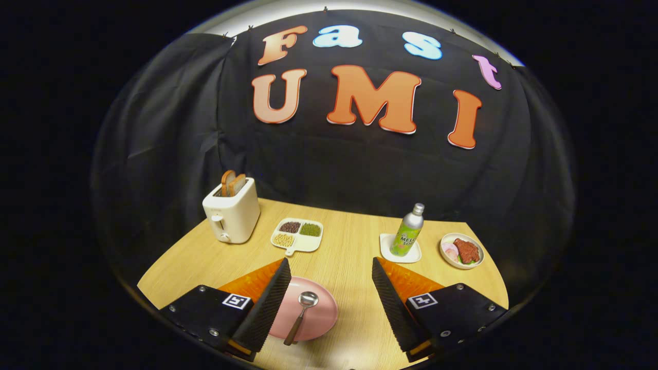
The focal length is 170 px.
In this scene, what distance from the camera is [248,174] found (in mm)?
895

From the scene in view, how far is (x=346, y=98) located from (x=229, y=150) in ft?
2.38

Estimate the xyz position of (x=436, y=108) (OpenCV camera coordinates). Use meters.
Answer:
(0.429, -0.399, 0.524)

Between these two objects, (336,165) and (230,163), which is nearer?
(336,165)

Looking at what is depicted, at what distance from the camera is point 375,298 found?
30.7cm

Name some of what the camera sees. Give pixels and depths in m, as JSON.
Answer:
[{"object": "pink plate", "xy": [323, 313], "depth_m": 0.259}, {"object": "metal spoon", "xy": [303, 313], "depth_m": 0.254}, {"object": "white toaster", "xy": [231, 213], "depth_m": 0.396}, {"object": "white coaster", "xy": [413, 256], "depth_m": 0.435}]

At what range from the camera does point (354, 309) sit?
0.28 metres

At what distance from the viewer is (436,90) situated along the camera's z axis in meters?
0.48

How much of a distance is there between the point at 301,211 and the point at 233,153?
59.1 cm

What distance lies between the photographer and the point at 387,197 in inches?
29.89

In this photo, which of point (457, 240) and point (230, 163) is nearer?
point (457, 240)

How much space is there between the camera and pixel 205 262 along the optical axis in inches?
13.35

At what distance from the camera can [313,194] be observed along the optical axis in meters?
0.84

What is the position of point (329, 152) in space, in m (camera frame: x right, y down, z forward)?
(-0.018, -0.201, 0.728)

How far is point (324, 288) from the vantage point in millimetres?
311

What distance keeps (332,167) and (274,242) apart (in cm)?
45.4

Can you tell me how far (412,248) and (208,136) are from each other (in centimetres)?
115.8

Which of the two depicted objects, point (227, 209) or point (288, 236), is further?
point (288, 236)
